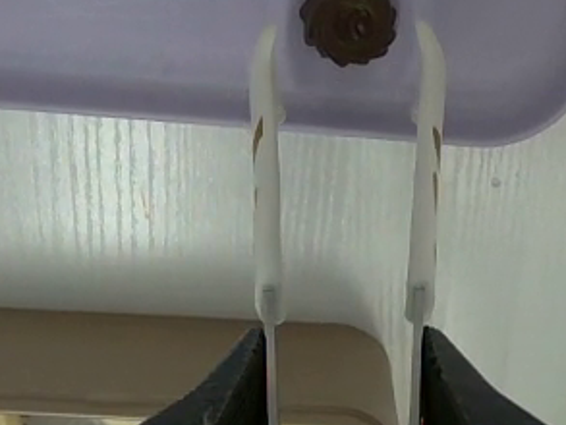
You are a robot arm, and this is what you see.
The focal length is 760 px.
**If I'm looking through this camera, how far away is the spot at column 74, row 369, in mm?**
That's 244 mm.

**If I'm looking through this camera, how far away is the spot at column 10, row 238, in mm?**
That's 271 mm.

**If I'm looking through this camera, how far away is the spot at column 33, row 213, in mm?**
That's 267 mm.

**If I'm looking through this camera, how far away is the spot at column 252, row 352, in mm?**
That's 129 mm.

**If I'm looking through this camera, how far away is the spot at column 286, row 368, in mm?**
That's 248 mm.

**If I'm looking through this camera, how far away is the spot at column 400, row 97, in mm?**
That's 244 mm.

